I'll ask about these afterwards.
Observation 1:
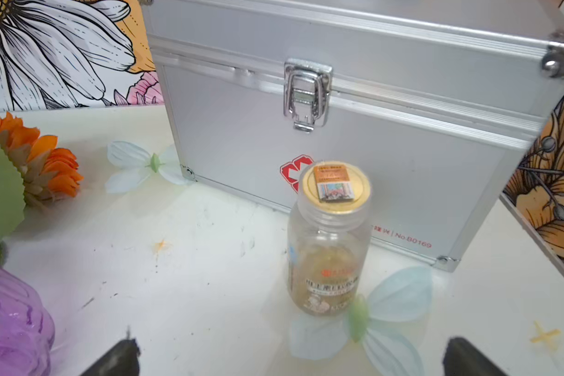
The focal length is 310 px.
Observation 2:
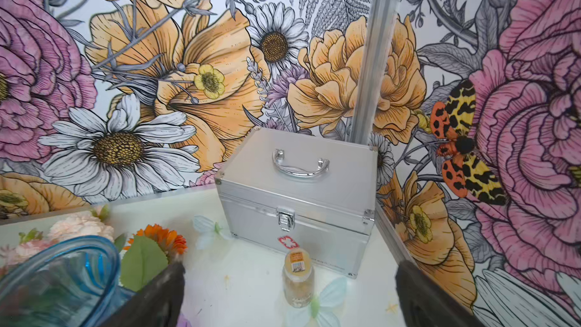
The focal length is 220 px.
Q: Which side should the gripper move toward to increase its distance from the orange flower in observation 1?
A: right
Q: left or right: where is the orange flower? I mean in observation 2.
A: left
